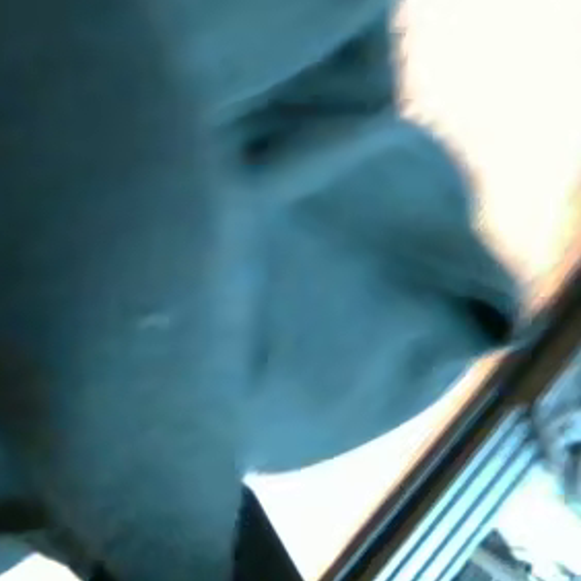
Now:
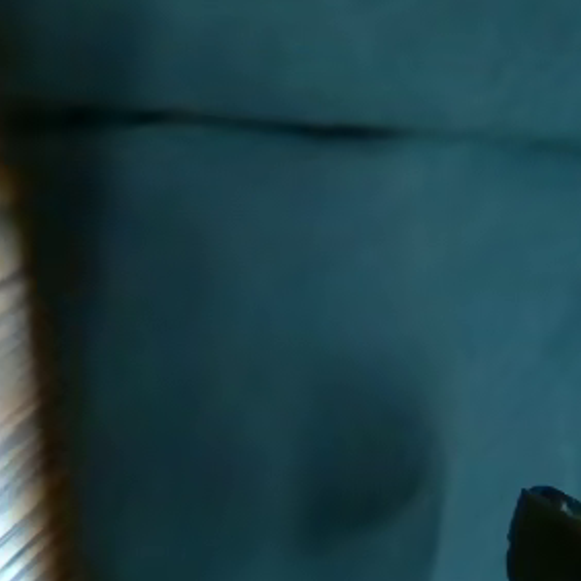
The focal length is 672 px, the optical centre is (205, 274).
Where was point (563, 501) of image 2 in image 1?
on the gripper
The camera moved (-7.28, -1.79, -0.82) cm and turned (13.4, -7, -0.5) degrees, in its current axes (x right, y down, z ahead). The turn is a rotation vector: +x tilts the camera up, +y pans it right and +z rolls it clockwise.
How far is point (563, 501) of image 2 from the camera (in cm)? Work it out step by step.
In image 1: it moves with the camera, so can't triangulate
Estimated depth ~ 8.5 cm
